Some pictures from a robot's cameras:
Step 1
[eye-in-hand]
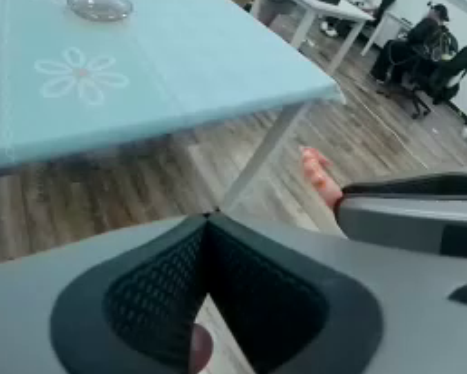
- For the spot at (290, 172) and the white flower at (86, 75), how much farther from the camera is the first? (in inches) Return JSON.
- {"result_in": 45.7}
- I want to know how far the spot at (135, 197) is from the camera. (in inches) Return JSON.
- {"result_in": 44.2}
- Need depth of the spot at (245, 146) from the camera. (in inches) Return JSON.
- {"result_in": 60.6}
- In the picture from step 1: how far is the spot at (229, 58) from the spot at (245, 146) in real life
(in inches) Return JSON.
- {"result_in": 38.2}
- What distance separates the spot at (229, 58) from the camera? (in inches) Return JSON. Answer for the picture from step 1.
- {"result_in": 22.6}
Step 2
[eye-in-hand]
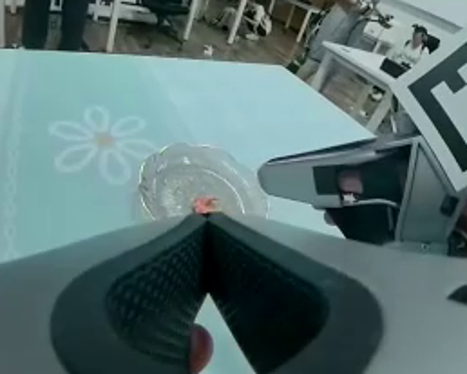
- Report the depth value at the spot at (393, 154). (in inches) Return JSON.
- {"result_in": 5.5}
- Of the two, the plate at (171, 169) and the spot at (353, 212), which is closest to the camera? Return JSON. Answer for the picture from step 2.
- {"result": "spot at (353, 212)"}
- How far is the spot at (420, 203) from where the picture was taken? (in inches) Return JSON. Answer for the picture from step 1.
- {"result_in": 5.2}
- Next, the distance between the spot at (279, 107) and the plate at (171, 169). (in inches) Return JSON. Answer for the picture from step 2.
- {"result_in": 14.1}
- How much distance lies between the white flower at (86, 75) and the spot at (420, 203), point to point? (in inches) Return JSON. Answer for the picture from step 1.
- {"result_in": 17.9}
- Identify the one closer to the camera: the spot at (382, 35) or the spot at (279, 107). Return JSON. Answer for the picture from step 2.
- {"result": "spot at (279, 107)"}
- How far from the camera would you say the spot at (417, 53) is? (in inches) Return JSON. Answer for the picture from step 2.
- {"result_in": 133.5}
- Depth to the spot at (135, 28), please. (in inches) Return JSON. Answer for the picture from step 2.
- {"result_in": 97.6}
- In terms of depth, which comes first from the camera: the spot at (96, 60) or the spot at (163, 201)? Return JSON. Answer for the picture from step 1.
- {"result": "spot at (96, 60)"}
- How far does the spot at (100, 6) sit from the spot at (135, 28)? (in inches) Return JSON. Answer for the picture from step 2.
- {"result_in": 18.1}
